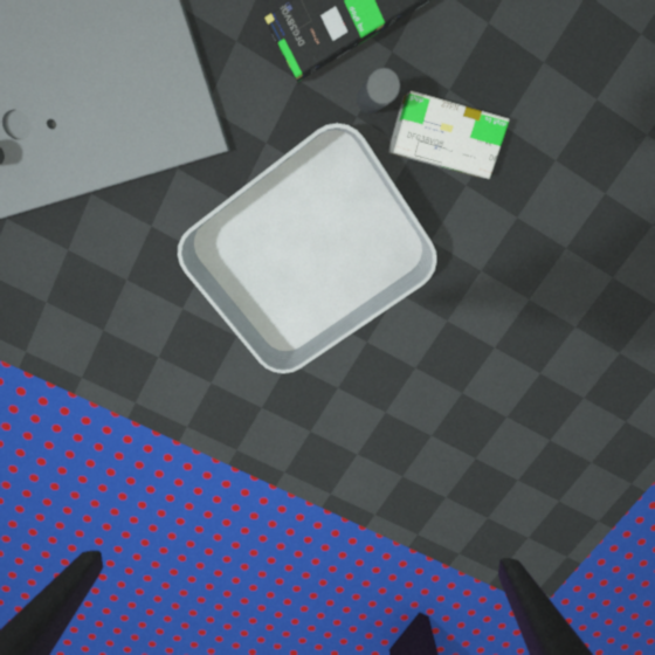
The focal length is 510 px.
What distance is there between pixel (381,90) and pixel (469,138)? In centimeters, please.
7.3cm

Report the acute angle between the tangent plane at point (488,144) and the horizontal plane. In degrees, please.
0 deg

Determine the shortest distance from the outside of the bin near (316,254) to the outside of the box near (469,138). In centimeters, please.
1.1cm

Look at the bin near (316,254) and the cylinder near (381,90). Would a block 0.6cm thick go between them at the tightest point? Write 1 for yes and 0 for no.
1

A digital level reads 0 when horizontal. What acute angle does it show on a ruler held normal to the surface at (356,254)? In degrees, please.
90 deg

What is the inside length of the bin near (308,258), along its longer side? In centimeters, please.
12.9cm

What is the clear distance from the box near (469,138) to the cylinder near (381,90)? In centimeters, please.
1.1cm

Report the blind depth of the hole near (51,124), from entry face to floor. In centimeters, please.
0.7cm

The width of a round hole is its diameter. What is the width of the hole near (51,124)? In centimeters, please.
0.6cm

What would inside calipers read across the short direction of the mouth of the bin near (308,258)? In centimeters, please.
10.7cm

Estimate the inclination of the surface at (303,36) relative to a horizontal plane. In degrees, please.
0 deg

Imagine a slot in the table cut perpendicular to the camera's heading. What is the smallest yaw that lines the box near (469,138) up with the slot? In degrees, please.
14 deg

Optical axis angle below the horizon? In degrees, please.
71 deg

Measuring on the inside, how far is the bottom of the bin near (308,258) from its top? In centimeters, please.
3.4cm

